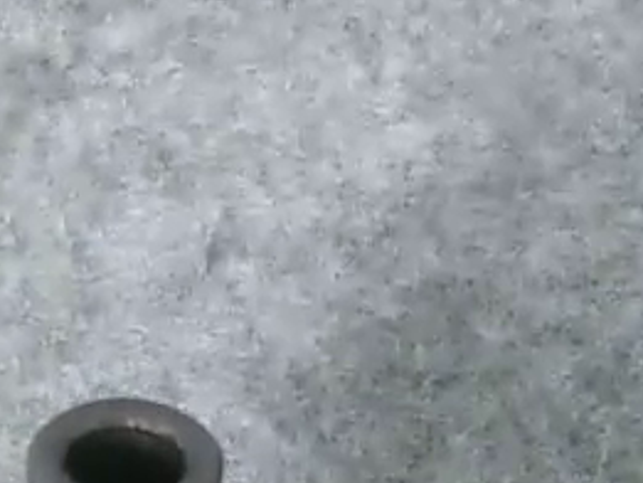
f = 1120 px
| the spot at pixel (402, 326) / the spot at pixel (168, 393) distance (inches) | 1.9 |
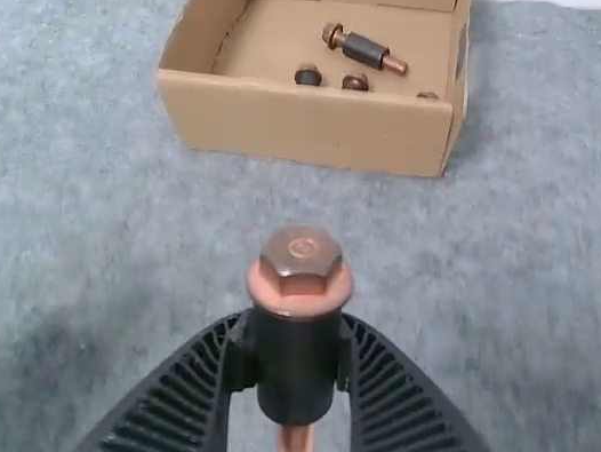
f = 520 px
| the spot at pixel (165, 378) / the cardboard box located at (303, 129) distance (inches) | 9.6 |
